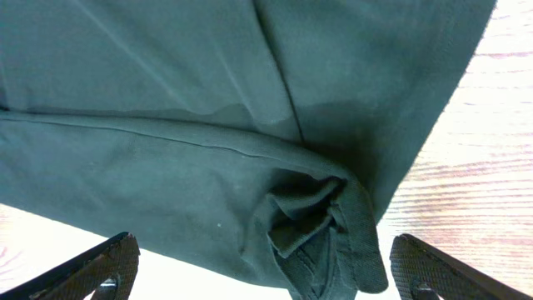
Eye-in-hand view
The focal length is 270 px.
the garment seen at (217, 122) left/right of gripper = left
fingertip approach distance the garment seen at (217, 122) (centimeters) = 13
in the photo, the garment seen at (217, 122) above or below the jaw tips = above
